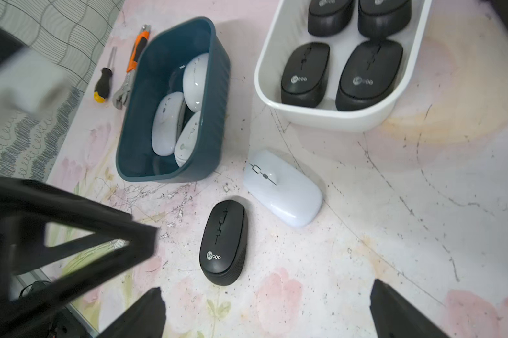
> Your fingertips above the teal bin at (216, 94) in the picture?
No.
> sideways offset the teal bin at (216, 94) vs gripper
2.9 inches to the left.
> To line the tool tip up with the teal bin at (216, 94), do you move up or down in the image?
Up.
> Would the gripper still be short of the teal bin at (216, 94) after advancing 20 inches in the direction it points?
No.
